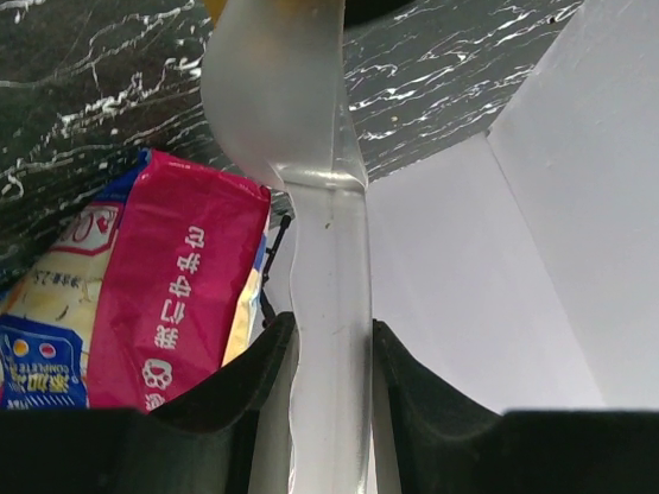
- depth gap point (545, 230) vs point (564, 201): 108 mm
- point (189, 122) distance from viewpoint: 351 mm
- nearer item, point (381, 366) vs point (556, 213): Point (381, 366)
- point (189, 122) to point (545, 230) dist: 649 mm
